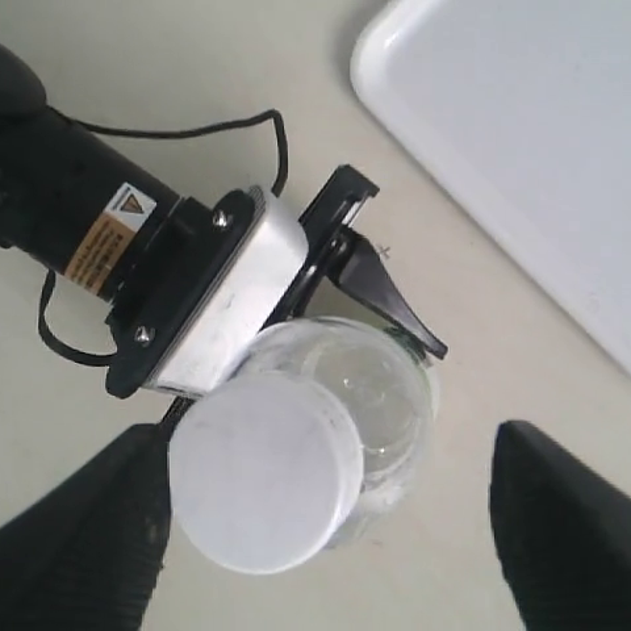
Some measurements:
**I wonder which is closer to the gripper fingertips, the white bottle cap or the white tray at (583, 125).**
It would be the white bottle cap.

